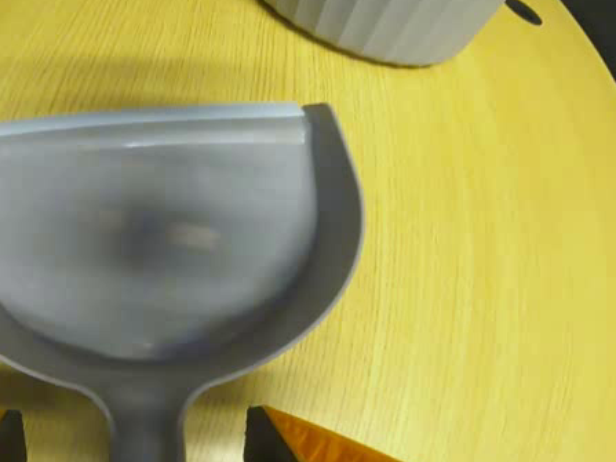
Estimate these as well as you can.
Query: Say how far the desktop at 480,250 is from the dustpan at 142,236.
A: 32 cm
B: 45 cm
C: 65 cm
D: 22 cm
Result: D
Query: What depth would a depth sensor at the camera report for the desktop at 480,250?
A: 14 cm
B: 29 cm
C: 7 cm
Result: B
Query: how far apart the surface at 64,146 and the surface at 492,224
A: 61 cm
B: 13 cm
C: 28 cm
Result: C
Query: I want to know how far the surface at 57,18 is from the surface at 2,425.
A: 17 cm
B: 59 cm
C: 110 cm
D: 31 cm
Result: D
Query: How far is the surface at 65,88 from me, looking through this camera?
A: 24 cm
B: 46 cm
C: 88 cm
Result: A
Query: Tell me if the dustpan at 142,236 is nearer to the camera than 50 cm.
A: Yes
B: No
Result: A
